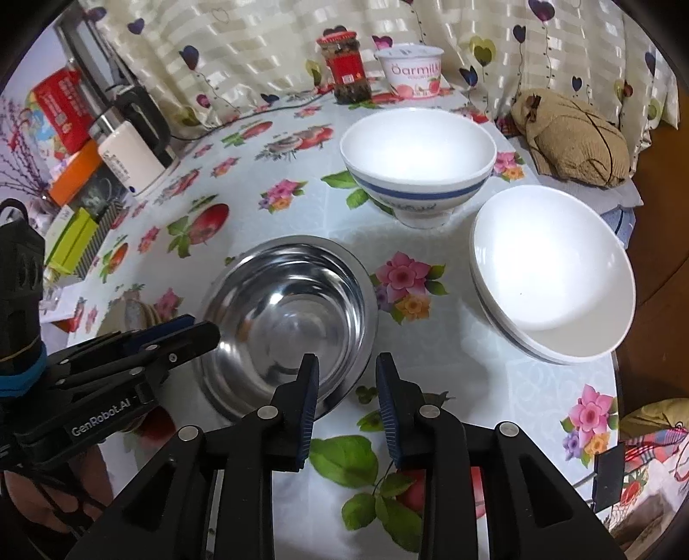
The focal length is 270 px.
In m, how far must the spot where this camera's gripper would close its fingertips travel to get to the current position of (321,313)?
0.044

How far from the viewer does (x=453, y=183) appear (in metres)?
0.129

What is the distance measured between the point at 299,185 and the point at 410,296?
0.593ft

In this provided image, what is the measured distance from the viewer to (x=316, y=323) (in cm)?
16.2

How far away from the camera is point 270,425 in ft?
0.228

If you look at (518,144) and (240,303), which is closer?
(240,303)

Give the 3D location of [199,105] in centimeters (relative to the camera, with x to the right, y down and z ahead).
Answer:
(-35.6, -46.1, 45.6)

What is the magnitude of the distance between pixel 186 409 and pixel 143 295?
0.572 ft

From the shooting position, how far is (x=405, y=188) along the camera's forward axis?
5.42 inches

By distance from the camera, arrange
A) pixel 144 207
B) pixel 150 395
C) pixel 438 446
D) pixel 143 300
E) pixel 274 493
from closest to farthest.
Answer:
pixel 438 446 < pixel 150 395 < pixel 274 493 < pixel 143 300 < pixel 144 207

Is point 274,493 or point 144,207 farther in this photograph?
point 144,207

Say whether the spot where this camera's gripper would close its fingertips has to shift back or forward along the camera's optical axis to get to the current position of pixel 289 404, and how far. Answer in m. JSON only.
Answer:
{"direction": "back", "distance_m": 0.046}

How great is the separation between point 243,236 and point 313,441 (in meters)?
0.204

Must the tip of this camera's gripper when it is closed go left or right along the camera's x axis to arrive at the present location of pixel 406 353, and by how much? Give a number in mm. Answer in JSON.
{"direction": "right", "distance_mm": 38}

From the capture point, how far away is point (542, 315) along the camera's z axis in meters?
0.143

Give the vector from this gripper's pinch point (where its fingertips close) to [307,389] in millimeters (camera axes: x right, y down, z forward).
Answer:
(-14, -2, -38)

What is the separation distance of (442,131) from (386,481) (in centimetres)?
25.1

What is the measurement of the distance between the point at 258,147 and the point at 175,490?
1.415 ft

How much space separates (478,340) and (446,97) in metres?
0.397

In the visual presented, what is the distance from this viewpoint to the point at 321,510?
0.405 feet

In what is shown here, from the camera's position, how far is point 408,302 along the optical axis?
177 millimetres

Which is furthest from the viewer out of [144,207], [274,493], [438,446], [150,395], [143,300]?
[144,207]

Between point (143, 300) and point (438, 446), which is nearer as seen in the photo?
point (438, 446)

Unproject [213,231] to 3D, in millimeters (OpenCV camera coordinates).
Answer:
(-151, -71, 275)

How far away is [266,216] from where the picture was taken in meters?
0.260

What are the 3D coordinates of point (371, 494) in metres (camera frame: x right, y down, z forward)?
(0.016, 0.119, 0.123)

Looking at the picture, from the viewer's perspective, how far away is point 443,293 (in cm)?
17.3
